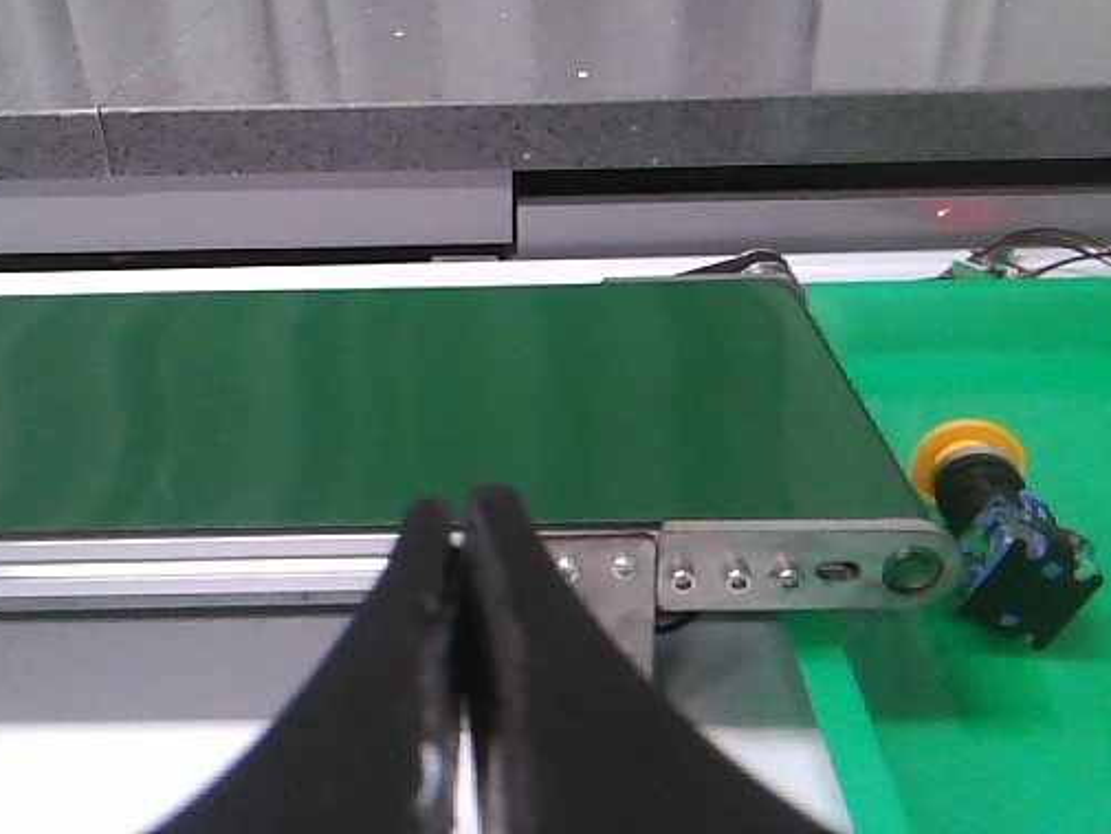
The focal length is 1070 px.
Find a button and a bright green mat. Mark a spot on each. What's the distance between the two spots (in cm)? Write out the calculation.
Button: at (995, 524), depth ≈ 34.3 cm
Bright green mat: at (1052, 700), depth ≈ 32.3 cm
Gap in the image plane ≈ 4.8 cm
Depth gap = 34.3 − 32.3 = 2.0 cm
Total distance = √(gap in the image plane² + depth gap²) = √(4.8² + 2.0²) = 5.2 cm
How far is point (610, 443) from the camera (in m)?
0.338
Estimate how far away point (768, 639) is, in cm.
35.8
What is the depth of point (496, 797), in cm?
8.0
